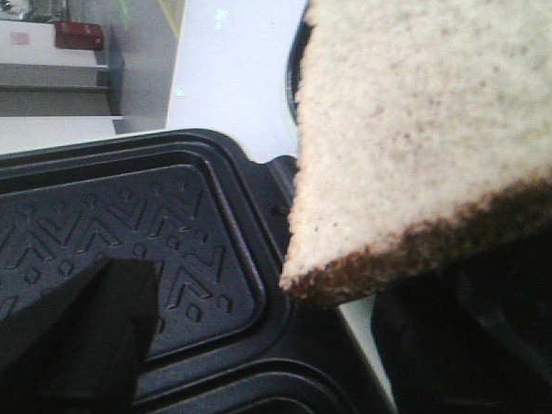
The distance between the lens and the surface at [277, 362] is 15.6 centimeters.
The surface at [280, 223] has a depth from the camera of 19.4 centimeters.
Of the surface at [120, 272] and the surface at [22, 389], the camera is farther from the surface at [120, 272].
In this image, the depth of the surface at [31, 335] is roughly 7.7 centimeters.
The distance from the camera to the surface at [309, 140] comes out to 10.9 centimeters.
Along the camera's viewing axis, the surface at [324, 34] is 11.2 centimeters out.
